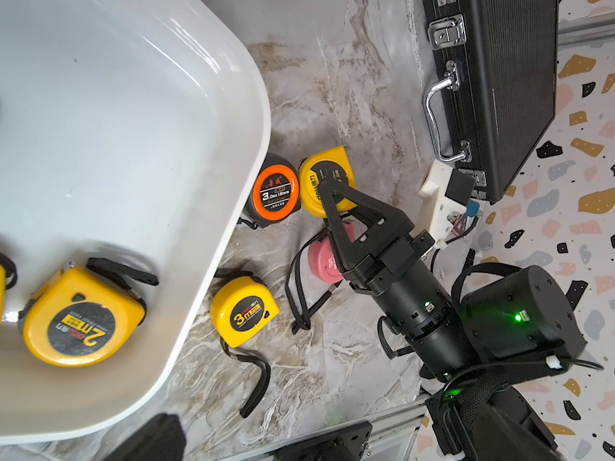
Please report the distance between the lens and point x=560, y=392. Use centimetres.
roughly 48.5cm

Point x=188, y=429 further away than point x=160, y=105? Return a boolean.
true

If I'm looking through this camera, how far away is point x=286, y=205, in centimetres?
roughly 27.3cm

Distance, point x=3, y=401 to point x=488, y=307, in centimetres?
roughly 31.6cm

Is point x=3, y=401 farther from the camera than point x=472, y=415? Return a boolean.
false

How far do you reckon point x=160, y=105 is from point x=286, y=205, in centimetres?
roughly 11.3cm

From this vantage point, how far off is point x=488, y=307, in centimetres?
roughly 21.5cm

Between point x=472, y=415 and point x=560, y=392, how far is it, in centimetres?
roughly 43.3cm

